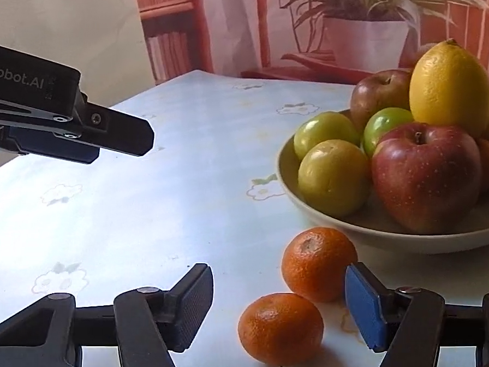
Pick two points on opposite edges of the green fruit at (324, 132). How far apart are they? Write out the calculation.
True span ≈ 4.4 cm
Endpoints: (293, 141), (354, 125)
Span in the image = √((354 − 293)² + (141 − 125)²) = 63 px
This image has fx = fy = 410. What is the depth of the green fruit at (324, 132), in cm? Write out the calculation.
Distance = focal length × true span / span in the image = 410 × 4.4 / 63 = 28.6 cm
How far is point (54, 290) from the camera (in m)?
0.225
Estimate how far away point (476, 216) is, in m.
0.228
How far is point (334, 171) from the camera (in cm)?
23.3
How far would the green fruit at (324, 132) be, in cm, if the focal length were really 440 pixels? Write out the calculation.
Distance = focal length × true span / span in the image = 440 × 4.4 / 63 = 30.7 cm
